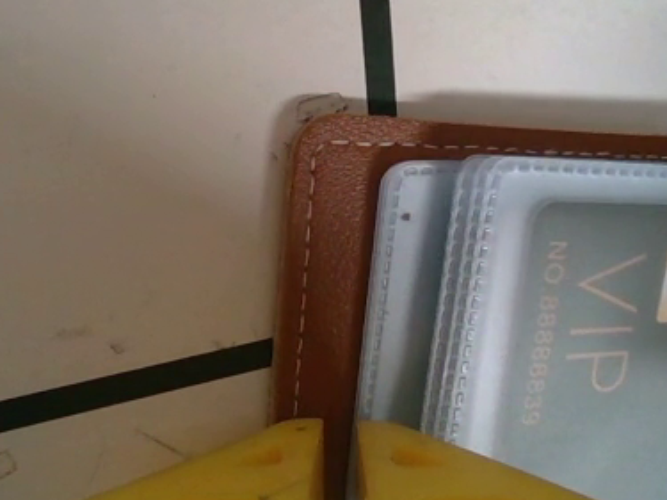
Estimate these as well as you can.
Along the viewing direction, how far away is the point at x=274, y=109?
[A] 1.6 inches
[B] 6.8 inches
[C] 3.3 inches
C
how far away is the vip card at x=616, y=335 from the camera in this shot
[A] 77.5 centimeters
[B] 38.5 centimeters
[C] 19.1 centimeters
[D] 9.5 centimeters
D
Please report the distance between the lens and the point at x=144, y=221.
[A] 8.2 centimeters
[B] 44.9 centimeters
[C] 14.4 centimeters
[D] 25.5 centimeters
A
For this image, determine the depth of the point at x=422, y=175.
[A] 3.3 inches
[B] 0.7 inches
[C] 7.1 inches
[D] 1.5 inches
A
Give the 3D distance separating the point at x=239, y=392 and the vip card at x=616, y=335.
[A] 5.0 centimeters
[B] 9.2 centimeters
A
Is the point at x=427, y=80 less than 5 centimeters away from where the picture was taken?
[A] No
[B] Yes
A
